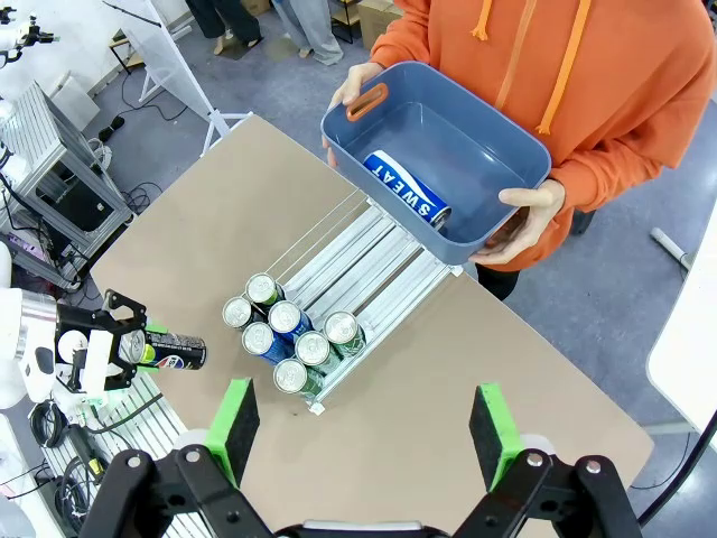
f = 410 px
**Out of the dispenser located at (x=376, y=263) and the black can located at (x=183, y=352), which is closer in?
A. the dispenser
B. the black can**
B

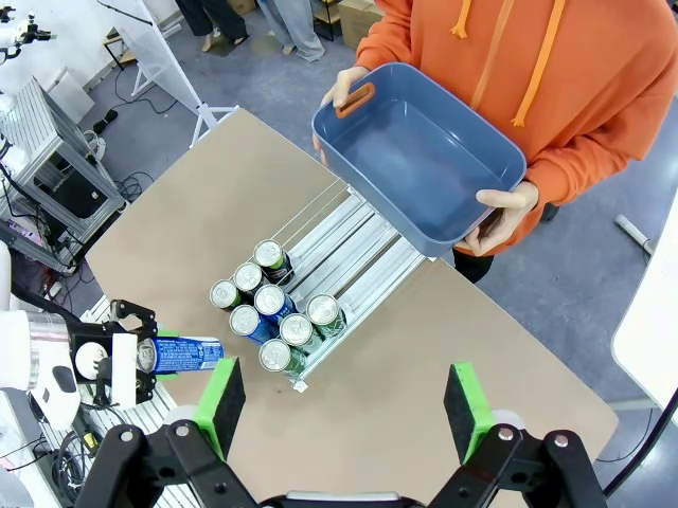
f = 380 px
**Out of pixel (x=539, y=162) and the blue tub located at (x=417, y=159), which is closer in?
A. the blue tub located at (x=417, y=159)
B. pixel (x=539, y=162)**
B

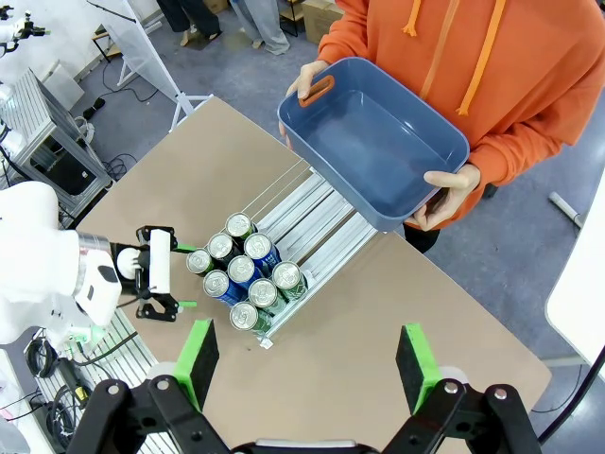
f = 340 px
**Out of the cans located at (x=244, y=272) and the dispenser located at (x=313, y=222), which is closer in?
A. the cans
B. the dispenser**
A

